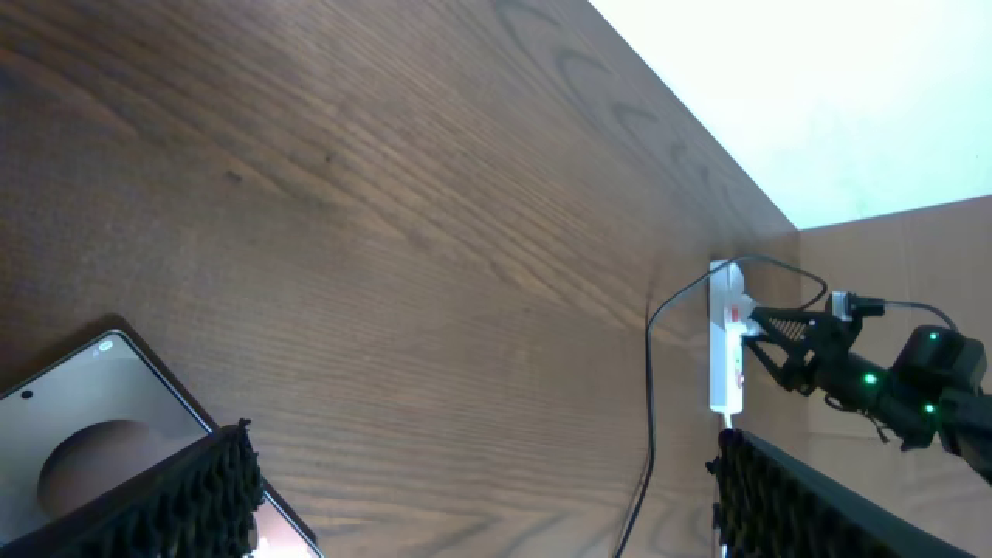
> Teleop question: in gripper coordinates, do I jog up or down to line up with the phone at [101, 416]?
Down
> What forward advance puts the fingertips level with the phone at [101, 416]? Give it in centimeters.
10.1cm
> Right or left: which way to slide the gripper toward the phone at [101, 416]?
Left
